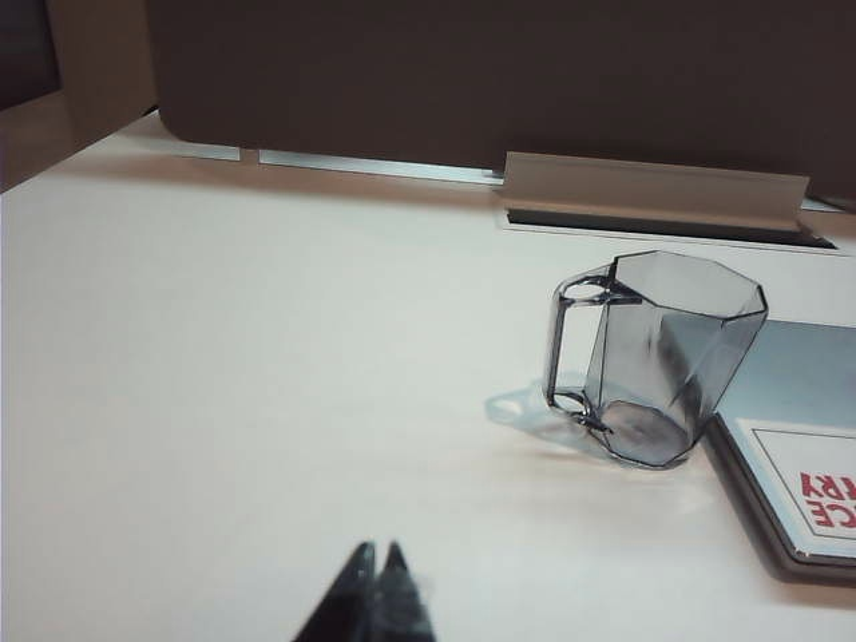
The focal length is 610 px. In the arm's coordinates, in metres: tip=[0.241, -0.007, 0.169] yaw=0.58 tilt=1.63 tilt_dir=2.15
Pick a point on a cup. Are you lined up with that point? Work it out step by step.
Cup: at (682, 317)
Where the gripper would land if lowered vertically: below the image
Error right in the image: about 0.127 m
Error up in the image: about 0.193 m
Image right, in the arm's axes = (cos(yaw), sin(yaw)) = (cos(0.58), sin(0.58)) = (0.836, 0.548)
Image up, in the arm's axes = (-sin(yaw), cos(yaw)) = (-0.548, 0.836)
Move = error right * image right + error up * image up = 0.127 * (0.836, 0.548) + 0.193 * (-0.548, 0.836) = (0.000, 0.231) m
Target = tip + move = (0.241, -0.007) + (0.000, 0.231) = (0.241, 0.224) m
Distance to move = sqrt(0.000^2 + 0.231^2) = 0.231 m
Lined up (within 0.02 m)? 0.231 >= 0.02, so no
